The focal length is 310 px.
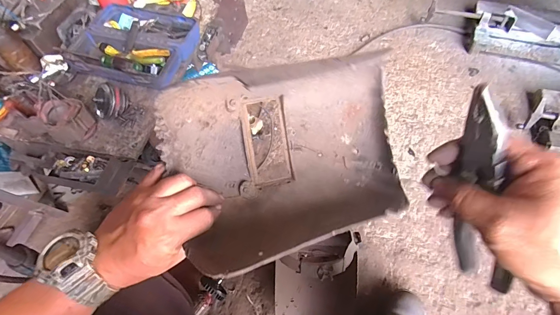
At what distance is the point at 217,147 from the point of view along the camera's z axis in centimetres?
37.9

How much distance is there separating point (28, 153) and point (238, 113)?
67.9 cm

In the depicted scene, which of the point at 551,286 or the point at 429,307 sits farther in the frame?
the point at 429,307

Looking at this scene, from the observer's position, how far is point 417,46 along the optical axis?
1.302m

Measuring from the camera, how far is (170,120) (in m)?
0.327

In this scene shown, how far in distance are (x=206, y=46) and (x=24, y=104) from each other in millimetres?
461

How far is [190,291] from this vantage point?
2.537ft

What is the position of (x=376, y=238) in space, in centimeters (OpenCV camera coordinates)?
(27.2, 22.7, 87.3)

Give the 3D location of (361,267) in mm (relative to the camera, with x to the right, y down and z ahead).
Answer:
(220, 296, 838)

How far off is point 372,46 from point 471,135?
1.183 meters

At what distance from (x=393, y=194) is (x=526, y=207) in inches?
7.33

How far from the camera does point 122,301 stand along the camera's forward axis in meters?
0.386

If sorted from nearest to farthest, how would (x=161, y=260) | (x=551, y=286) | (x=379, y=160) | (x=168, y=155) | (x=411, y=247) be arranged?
(x=551, y=286), (x=161, y=260), (x=168, y=155), (x=379, y=160), (x=411, y=247)

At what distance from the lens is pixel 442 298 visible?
778 mm

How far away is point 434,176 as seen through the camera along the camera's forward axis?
26.1 centimetres

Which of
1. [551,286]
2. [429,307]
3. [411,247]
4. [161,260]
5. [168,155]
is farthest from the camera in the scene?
[411,247]

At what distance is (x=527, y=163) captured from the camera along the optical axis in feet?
0.690

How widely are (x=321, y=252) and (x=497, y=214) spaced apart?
642mm

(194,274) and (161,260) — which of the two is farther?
(194,274)

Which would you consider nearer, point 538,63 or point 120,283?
point 120,283

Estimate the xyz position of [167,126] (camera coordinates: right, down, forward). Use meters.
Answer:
(-0.117, -0.033, 0.325)

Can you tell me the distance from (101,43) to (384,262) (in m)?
0.952

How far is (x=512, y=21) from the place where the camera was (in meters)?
1.184
